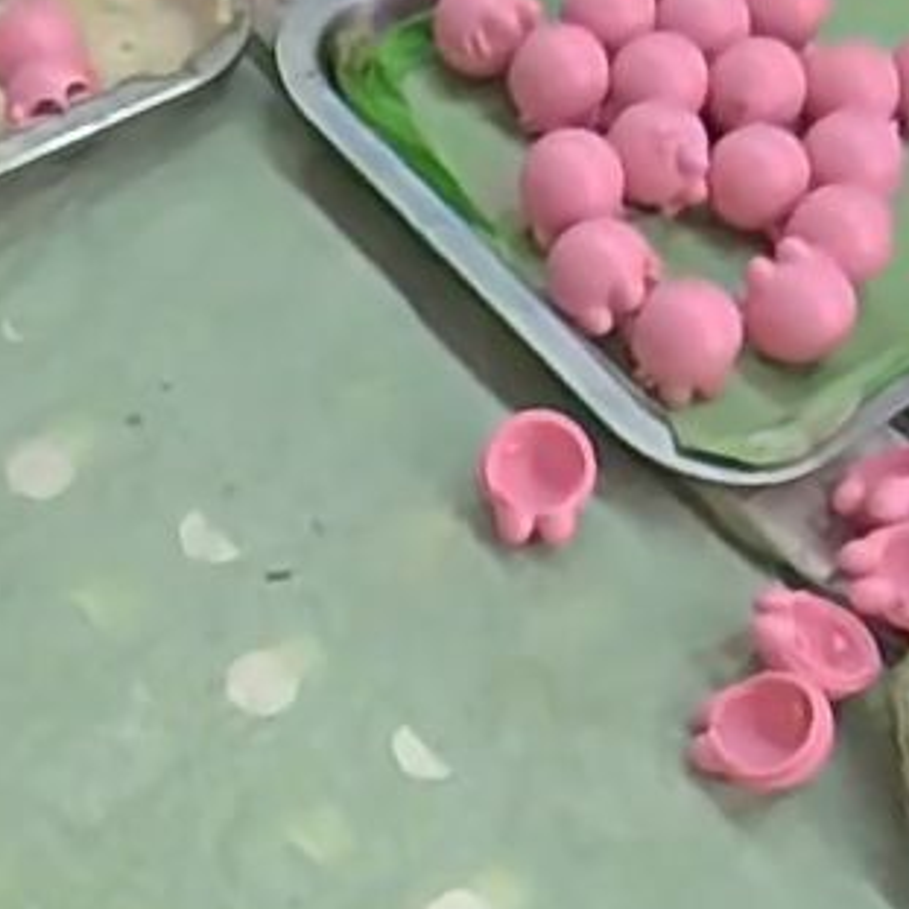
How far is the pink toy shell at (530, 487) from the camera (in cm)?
43.2
